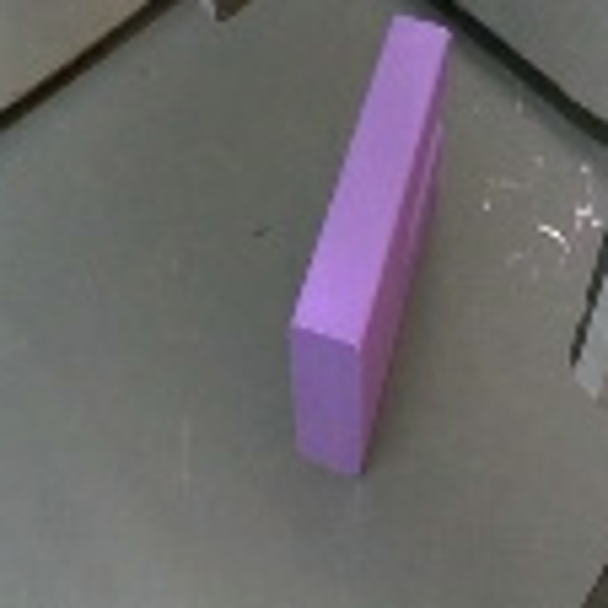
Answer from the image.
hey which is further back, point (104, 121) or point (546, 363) point (104, 121)
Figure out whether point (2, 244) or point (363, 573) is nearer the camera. point (363, 573)
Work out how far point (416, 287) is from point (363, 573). 8.1 cm
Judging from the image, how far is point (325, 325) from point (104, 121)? 15.4 cm
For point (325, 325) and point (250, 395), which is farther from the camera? point (250, 395)
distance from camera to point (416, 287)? 29.0 cm
